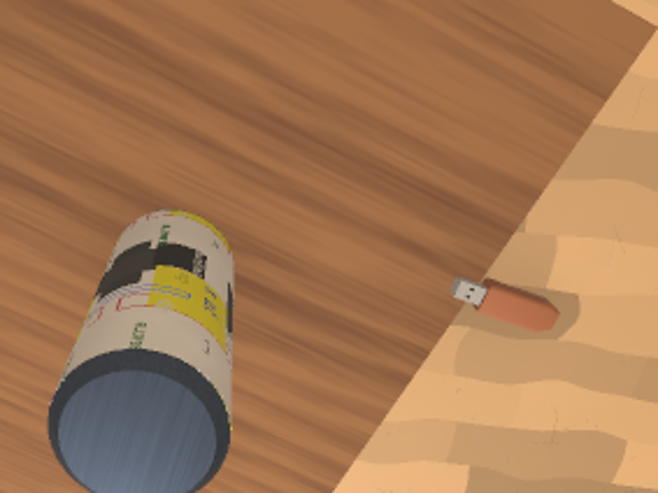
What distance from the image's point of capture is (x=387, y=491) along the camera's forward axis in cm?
39.6

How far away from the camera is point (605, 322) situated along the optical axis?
37.4cm

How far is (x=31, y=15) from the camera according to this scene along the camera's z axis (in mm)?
299

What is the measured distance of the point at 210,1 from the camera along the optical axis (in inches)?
12.02

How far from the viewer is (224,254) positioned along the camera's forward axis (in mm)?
318

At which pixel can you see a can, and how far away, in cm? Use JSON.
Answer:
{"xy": [152, 366], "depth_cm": 21.1}

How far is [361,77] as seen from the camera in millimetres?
323

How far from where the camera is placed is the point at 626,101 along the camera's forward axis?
1.114 feet

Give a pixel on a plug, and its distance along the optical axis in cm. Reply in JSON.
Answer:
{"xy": [508, 303], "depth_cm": 35.3}
